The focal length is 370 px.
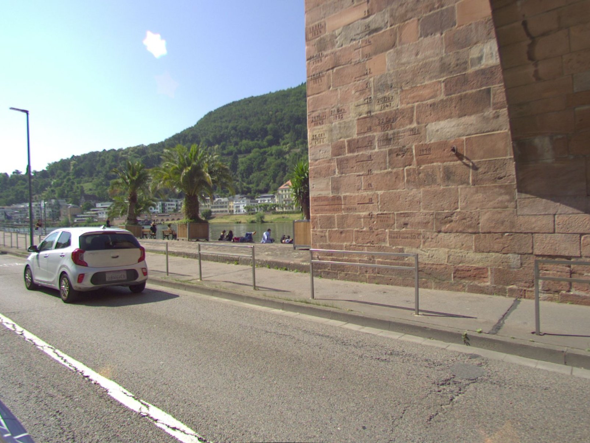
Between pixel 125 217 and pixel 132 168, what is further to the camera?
pixel 125 217

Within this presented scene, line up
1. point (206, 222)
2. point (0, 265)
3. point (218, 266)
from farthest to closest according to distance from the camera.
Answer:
point (206, 222)
point (0, 265)
point (218, 266)

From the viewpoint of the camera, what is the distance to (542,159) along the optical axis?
19.0 ft

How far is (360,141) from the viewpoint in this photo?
805 centimetres

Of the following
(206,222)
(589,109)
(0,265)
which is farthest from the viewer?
(206,222)

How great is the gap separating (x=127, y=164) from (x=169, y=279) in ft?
67.4

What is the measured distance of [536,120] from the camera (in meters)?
5.56

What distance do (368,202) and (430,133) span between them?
181 cm

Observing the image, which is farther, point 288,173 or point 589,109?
point 288,173

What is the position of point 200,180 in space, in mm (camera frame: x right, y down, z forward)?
(-4944, -2085, 19010)

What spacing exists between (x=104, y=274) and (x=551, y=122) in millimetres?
7889

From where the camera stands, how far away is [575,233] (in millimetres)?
5784

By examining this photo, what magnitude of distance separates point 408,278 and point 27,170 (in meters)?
20.3

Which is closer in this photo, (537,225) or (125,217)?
(537,225)

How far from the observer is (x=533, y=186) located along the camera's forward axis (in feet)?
19.9

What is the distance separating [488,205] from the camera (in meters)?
6.52

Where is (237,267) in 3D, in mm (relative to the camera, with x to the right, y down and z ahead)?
(-1811, 1418, 11518)

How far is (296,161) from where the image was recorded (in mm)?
12697

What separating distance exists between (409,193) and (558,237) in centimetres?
251

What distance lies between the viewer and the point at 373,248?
791 cm

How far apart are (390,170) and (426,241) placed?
1.57 meters

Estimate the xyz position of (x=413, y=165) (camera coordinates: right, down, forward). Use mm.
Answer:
(2319, -1060, 7290)

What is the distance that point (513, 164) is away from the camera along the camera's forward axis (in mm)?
6268
